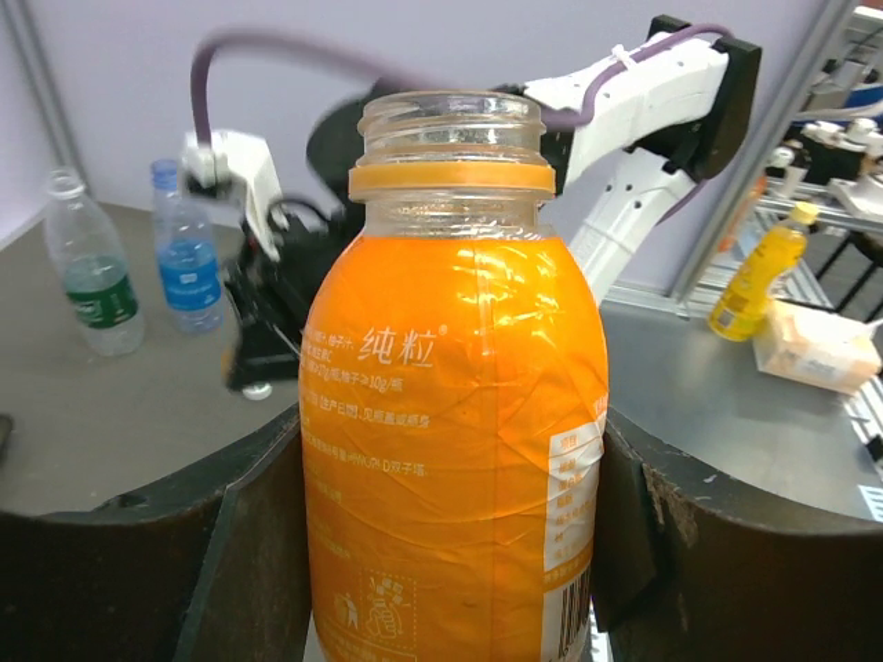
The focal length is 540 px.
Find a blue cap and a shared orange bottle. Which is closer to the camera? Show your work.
Blue cap: pixel (163, 168), depth ≈ 55.7 cm
Shared orange bottle: pixel (455, 357), depth ≈ 8.3 cm
Comparison: 8.3 < 55.7
Answer: shared orange bottle
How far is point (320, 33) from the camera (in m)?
0.701
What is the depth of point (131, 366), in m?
0.636
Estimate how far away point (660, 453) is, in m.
0.096
